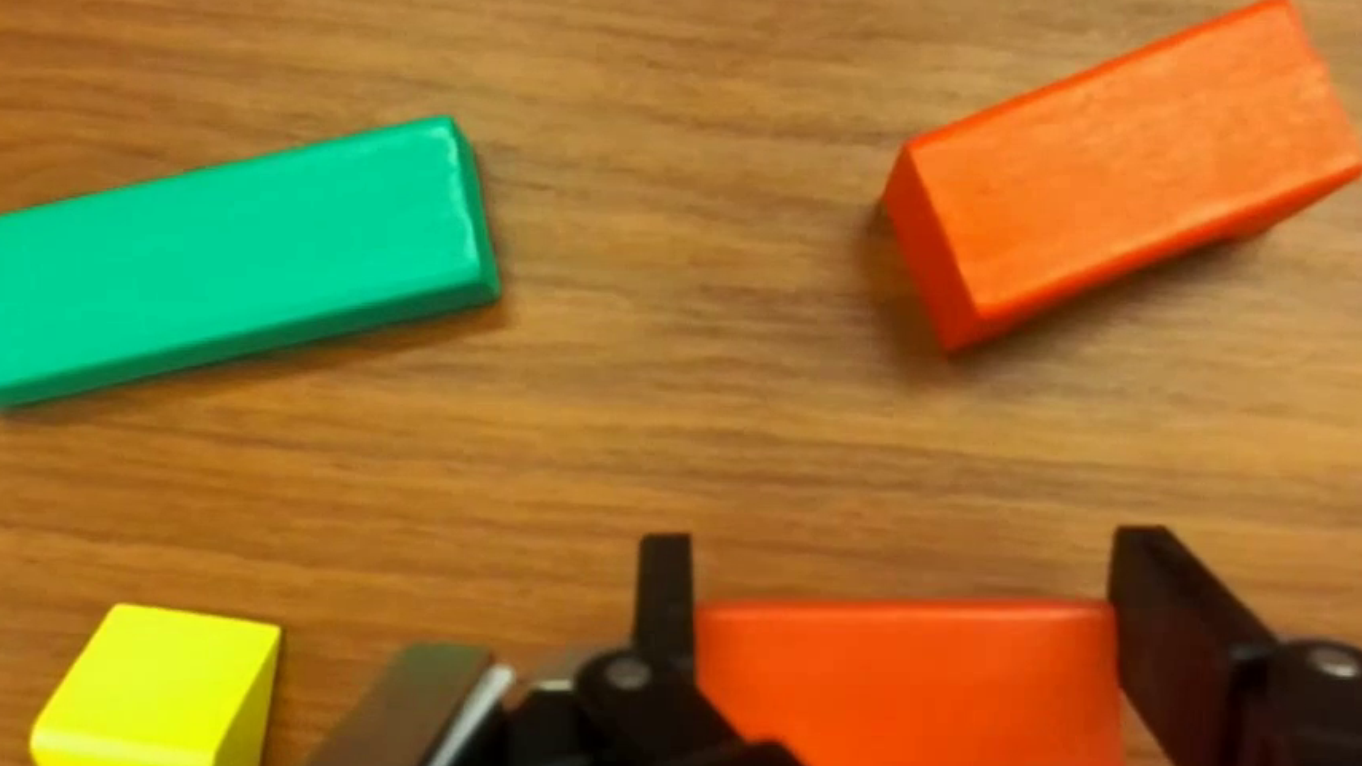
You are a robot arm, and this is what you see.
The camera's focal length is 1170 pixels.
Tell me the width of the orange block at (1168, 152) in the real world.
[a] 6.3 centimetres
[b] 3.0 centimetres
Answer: [b] 3.0 centimetres
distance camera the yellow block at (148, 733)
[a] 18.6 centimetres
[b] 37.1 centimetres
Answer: [a] 18.6 centimetres
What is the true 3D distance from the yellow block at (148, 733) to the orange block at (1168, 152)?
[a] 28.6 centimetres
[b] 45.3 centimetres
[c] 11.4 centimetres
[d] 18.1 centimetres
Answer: [d] 18.1 centimetres
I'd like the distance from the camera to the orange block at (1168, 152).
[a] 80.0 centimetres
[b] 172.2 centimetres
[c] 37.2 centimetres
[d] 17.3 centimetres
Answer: [d] 17.3 centimetres
